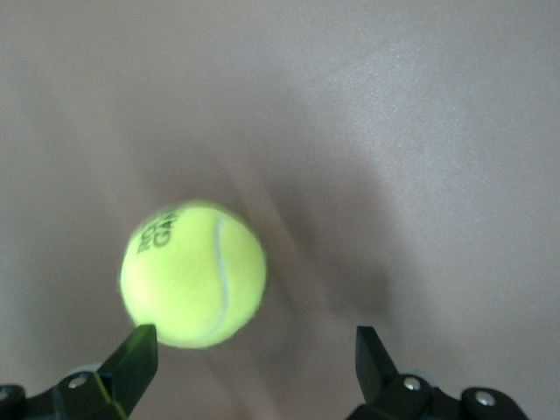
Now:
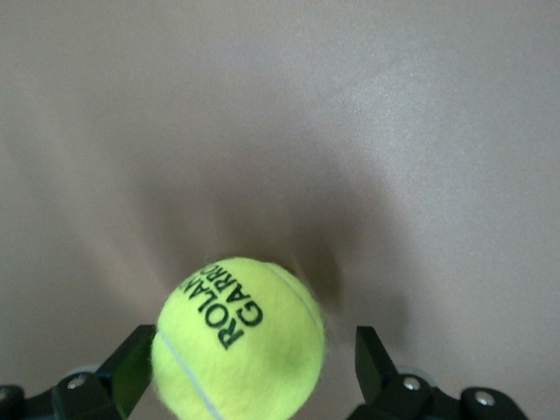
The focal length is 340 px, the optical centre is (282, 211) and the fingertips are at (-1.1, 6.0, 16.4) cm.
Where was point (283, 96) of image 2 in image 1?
[286, 75]
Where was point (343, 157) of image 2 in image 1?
[338, 129]
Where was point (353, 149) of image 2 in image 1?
[347, 121]
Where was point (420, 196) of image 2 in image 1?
[405, 163]
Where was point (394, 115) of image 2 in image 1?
[383, 91]
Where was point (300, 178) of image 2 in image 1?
[300, 147]
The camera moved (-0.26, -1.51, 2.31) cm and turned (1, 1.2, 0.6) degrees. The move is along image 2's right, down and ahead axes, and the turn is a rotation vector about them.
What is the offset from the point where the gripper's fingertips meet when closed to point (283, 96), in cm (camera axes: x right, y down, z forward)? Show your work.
Match in image 1: (286, 75)
Lens distortion: small
Without the rotation = (286, 75) rotated by (-1, -1.2, -0.6) degrees = (277, 82)
Shift in y = 82 - 96 = -14 px
Pixels from centre = 82 - 211 = -129 px
Depth = (focal length * move down - pixels from centre * move ahead) / shift = (340 * (-1.51) - (-129) * 2.31) / (-14) = (-513.4 - (-297.99)) / (-14) = -215.41 / (-14) = 15.4 cm
Right of the camera = (x - centre x) * depth / focal length = (283 - 282) * 15.4 / 340 = 0.0 cm
Down from the camera = (y - centre y) * depth / focal length = (96 - 211) * 15.4 / 340 = -5.2 cm
Offset = (right, down, depth) - fingertips = (0.0, -5.2, 15.4) - (-1.1, 6.0, 16.4) = (1.1, -11.2, -1.0) cm
Is that point where the fingertips would close? no
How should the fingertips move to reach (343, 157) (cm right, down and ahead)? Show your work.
Match in image 1: (338, 129)
Lens distortion: small
Without the rotation = (338, 129) rotated by (-1, -1.2, -0.6) degrees = (330, 135)
Shift in y = 135 - 157 = -22 px
Pixels from centre = 135 - 211 = -76 px
Depth = (focal length * move down - pixels from centre * move ahead) / shift = (340 * (-1.51) - (-76) * 2.31) / (-22) = (-513.4 - (-175.56)) / (-22) = -337.84 / (-22) = 15.4 cm
Right of the camera = (x - centre x) * depth / focal length = (343 - 282) * 15.4 / 340 = 2.8 cm
Down from the camera = (y - centre y) * depth / focal length = (157 - 211) * 15.4 / 340 = -2.4 cm
Offset = (right, down, depth) - fingertips = (2.8, -2.4, 15.4) - (-1.1, 6.0, 16.4) = (3.9, -8.4, -1.0) cm
Is that point where the fingertips would close? no
